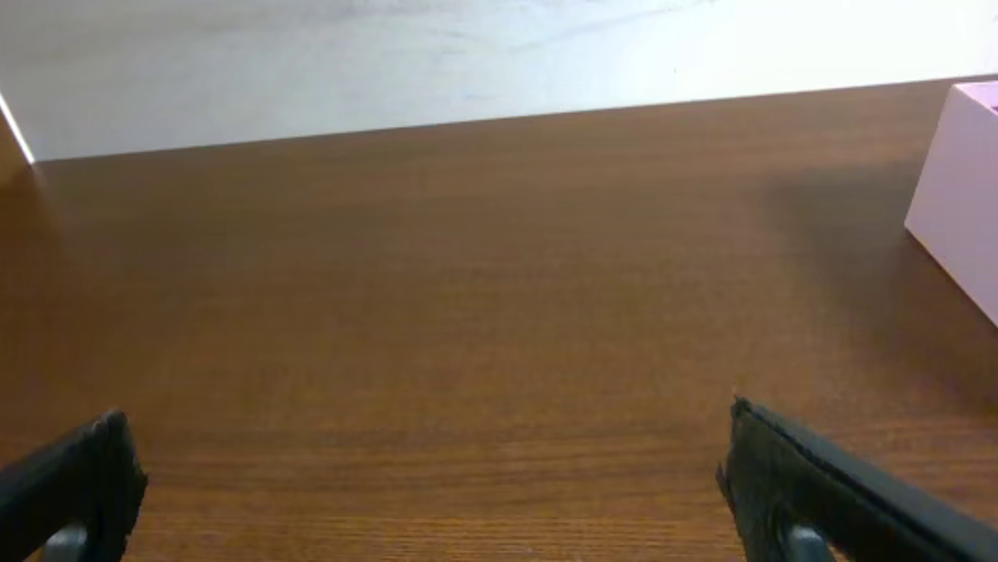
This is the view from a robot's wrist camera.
Input: Should the TCP slide left or right to align with the container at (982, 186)? Reply in plain English.
Output: The container? right.
Input: how far forward along the tool axis is the container relative to the finger tips
In inches, please. Reply in plain English.
Output: About 8.5 inches along the axis.
